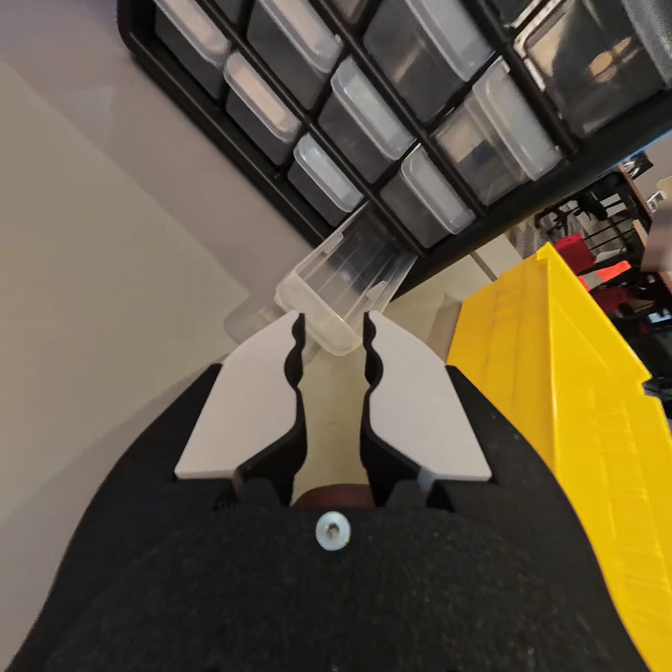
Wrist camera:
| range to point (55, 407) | 4.7 inches |
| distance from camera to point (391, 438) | 2.7 inches |
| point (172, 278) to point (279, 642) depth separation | 5.0 inches |
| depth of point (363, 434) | 2.9 inches |
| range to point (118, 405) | 5.2 inches |
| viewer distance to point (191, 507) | 2.2 inches |
